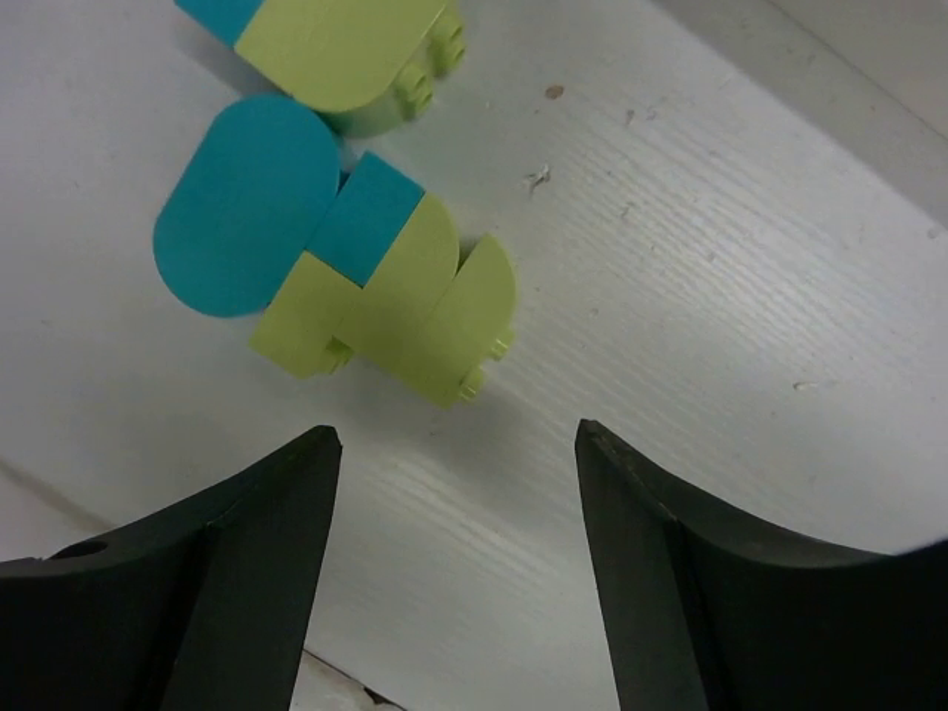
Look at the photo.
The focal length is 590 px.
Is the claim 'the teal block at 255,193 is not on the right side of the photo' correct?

Yes

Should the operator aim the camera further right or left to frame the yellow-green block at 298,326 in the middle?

Left

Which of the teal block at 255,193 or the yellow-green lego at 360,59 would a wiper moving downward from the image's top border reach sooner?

The yellow-green lego

